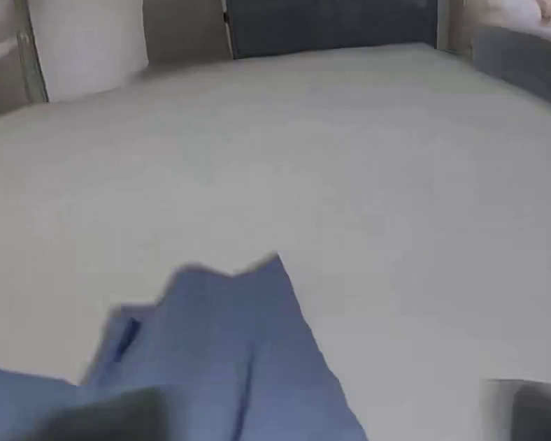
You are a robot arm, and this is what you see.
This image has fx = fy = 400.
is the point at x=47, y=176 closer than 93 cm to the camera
yes

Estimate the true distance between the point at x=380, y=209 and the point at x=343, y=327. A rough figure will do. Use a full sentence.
The distance from the point at x=380, y=209 to the point at x=343, y=327 is 15 cm.

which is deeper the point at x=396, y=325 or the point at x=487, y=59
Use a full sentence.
Looking at the point at x=396, y=325 and the point at x=487, y=59, the one further back is the point at x=487, y=59.

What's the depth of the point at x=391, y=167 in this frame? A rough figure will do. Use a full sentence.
The z-distance from the camera to the point at x=391, y=167 is 43 cm.

